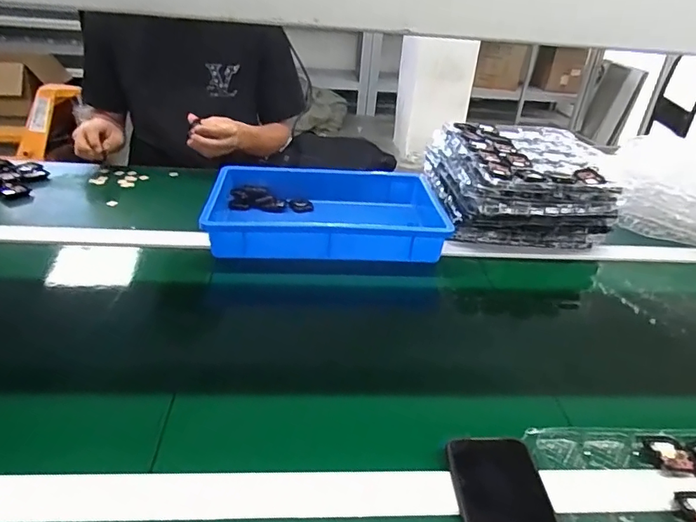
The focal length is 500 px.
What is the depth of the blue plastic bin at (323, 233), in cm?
85.1
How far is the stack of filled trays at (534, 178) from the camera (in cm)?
92.1
